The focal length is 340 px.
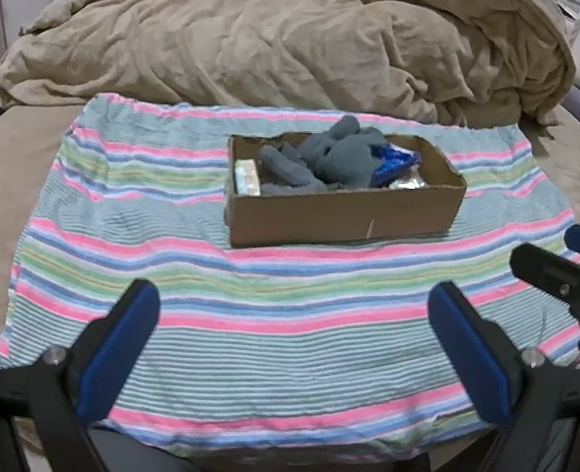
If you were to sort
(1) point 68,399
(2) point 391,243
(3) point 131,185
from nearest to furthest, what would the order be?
(1) point 68,399 → (2) point 391,243 → (3) point 131,185

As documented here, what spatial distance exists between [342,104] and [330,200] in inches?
11.45

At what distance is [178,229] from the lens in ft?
1.120

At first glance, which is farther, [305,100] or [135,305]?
[305,100]

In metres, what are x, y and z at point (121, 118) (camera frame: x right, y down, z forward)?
(-0.248, -0.165, 0.437)

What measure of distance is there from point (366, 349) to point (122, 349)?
0.773ft

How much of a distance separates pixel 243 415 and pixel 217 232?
0.624 feet

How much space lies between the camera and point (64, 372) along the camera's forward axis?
0.069 m

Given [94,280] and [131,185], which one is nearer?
[94,280]

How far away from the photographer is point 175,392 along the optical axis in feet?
0.799

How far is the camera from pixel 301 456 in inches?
10.41

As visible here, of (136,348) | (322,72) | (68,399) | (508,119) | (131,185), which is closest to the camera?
(68,399)

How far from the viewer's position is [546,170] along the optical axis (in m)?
0.615

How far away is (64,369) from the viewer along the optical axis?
2.74 inches

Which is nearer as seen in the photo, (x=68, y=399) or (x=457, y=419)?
(x=68, y=399)

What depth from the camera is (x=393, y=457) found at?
0.276m

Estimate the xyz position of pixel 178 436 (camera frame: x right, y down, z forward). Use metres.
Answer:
(-0.087, 0.162, 0.229)

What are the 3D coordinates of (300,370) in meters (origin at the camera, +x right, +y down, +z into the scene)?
(0.009, 0.111, 0.268)

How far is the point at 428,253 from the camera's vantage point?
0.370 m

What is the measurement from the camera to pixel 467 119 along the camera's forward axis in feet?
1.932

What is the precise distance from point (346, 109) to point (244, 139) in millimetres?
228

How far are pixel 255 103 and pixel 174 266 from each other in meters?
0.344

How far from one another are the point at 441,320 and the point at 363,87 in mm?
493
